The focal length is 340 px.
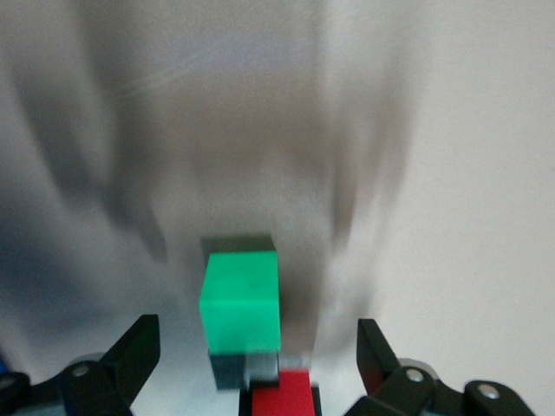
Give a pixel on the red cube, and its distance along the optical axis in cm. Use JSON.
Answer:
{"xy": [282, 394], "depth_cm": 17.6}

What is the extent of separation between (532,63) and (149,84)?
147mm

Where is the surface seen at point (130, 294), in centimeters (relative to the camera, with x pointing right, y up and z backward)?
(-8.7, -4.8, -19.4)

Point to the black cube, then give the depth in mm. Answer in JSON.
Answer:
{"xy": [228, 368], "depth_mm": 166}

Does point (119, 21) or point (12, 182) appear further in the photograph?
point (12, 182)

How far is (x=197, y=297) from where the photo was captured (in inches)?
7.70

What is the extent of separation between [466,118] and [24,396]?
0.598 feet

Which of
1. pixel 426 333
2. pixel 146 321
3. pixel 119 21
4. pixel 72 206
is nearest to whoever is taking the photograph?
pixel 119 21

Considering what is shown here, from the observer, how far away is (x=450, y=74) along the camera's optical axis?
130 mm

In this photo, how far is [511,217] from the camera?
16.5 centimetres

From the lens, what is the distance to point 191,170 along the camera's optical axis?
0.151m

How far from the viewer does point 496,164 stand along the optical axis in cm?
15.0

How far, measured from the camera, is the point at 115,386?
0.366 feet

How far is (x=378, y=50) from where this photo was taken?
0.125m

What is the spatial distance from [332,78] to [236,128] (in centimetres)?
4.4

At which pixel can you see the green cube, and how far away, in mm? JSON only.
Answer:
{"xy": [241, 299], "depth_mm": 146}

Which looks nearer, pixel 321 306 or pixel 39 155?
pixel 39 155

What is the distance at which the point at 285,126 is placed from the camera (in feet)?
0.462

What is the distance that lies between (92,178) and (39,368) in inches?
6.55

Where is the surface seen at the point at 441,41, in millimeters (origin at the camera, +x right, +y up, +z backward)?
(60, 63, -123)
